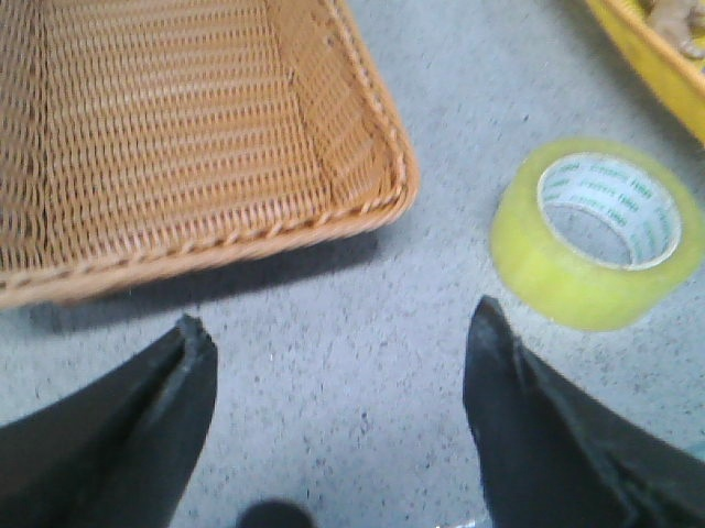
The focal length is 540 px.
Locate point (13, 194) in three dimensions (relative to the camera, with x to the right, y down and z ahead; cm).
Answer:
(-19.0, -2.5, 30.5)

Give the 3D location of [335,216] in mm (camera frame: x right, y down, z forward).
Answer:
(-9, -12, 271)

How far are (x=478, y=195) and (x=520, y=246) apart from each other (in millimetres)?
72

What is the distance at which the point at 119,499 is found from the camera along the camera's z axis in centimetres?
7.4

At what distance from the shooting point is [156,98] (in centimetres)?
37.8

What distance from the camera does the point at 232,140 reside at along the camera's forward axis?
1.187 ft

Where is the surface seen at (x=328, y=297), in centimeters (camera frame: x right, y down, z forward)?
(-1.5, 3.4, 31.8)

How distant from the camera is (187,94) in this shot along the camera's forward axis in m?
0.383

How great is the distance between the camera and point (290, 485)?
26.1 cm

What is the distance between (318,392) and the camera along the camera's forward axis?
287mm

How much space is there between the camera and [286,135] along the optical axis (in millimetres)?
369

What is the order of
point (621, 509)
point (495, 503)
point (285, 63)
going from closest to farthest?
1. point (621, 509)
2. point (495, 503)
3. point (285, 63)

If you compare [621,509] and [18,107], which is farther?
[18,107]

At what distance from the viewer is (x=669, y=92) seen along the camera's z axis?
38.6 centimetres

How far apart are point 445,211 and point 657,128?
0.630 feet

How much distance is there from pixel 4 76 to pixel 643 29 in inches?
16.73

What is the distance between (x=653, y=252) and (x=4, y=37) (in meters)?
0.436

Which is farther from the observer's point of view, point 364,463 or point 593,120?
point 593,120

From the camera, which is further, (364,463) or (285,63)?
(285,63)

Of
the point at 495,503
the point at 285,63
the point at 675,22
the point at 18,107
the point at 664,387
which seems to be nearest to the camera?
the point at 495,503

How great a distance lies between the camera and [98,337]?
0.295 m

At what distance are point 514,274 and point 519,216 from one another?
0.120 ft

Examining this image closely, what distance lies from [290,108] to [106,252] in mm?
157
